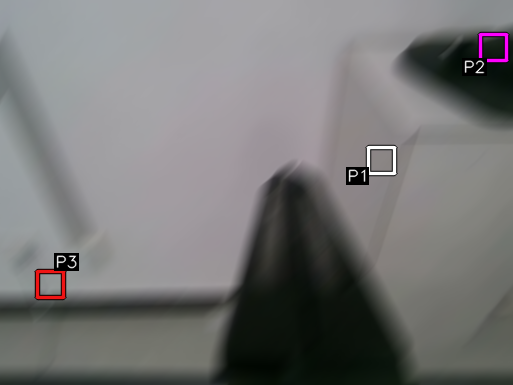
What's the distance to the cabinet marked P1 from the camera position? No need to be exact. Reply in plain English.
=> From the viewpoint of this photo, the cabinet marked P1 is 18 inches away.
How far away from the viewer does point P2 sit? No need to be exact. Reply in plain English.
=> Point P2 is at a depth of 18 inches.
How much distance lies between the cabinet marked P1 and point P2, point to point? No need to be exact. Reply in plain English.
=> The segment joining the cabinet marked P1 and point P2 has a length of 9 inches.
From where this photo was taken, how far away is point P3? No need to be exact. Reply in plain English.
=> The distance from the camera to point P3 is 39 inches.
